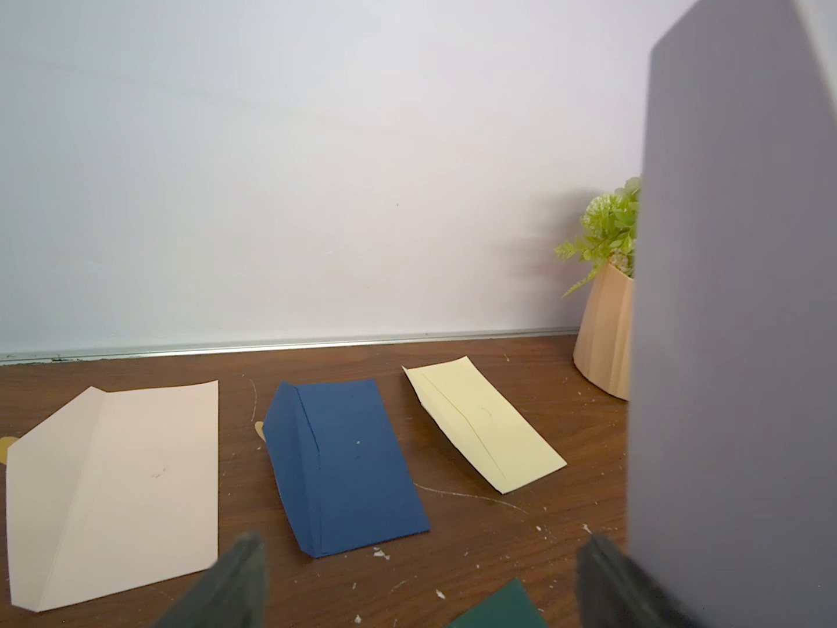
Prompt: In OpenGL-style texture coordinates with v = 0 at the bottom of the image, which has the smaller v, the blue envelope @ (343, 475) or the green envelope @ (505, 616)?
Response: The green envelope.

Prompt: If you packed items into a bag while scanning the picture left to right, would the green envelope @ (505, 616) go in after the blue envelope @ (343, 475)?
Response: Yes.

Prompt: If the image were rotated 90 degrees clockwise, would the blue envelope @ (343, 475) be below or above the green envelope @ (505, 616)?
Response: Above.

